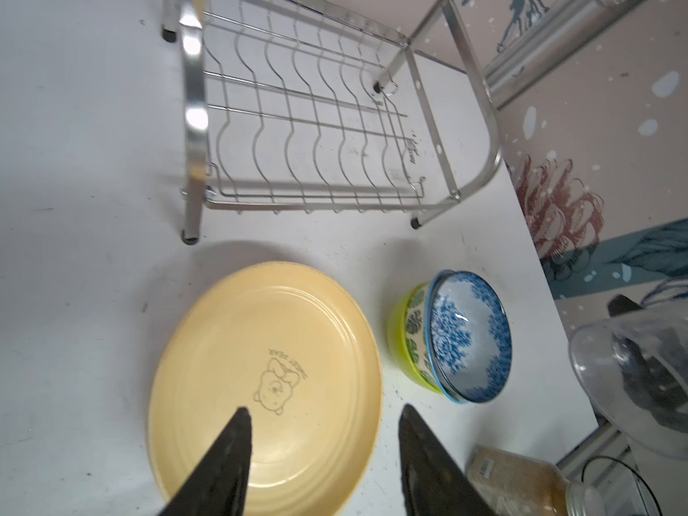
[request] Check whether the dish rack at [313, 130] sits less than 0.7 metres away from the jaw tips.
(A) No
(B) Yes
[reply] (B)
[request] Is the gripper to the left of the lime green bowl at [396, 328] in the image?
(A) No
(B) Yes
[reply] (B)
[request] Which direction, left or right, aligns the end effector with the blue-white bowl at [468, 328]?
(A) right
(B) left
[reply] (A)
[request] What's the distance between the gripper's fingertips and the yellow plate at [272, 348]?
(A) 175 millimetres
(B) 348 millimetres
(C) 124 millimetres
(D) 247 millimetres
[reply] (A)
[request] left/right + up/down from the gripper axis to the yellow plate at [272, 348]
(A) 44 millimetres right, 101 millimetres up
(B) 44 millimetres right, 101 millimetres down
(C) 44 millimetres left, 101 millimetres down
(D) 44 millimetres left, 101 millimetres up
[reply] (C)
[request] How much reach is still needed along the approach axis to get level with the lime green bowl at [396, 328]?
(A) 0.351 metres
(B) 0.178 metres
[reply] (B)
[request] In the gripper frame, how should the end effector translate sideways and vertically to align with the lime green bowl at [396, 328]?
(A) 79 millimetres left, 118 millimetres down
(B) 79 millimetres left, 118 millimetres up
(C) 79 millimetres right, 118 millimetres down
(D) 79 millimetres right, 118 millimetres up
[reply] (C)
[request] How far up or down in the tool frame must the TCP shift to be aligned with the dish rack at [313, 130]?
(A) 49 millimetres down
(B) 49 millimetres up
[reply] (B)
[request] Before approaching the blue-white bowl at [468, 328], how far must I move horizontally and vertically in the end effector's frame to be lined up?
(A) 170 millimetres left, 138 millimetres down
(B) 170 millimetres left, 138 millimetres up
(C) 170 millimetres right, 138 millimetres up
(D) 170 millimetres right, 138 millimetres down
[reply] (D)
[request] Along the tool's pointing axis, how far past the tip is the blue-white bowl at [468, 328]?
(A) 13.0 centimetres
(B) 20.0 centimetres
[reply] (B)
